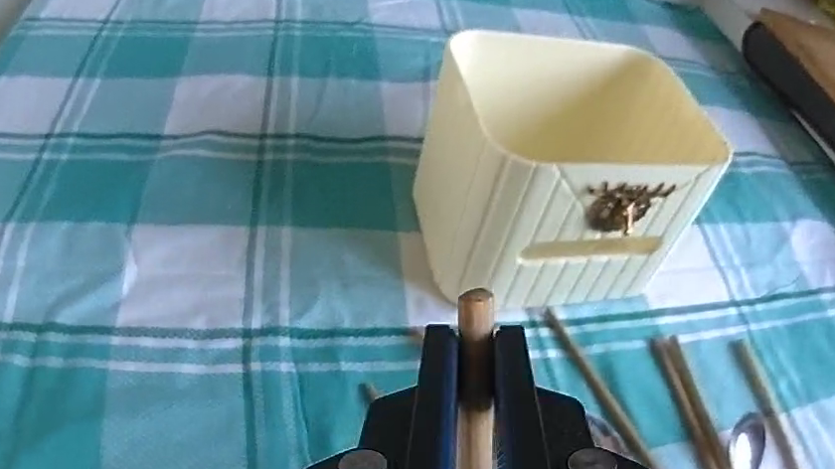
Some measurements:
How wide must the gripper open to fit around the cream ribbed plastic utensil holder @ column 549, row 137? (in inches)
7 inches.
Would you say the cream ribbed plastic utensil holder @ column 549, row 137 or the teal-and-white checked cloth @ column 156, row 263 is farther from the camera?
The cream ribbed plastic utensil holder.
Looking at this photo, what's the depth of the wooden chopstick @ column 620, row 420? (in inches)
13 inches.
